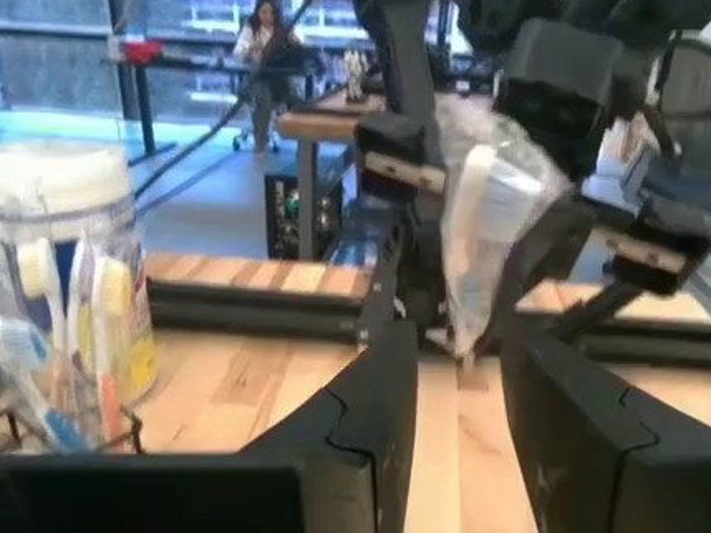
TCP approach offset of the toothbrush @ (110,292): 15.3 cm
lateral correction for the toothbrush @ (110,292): left
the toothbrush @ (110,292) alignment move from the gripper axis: left 16.8 cm, down 6.4 cm
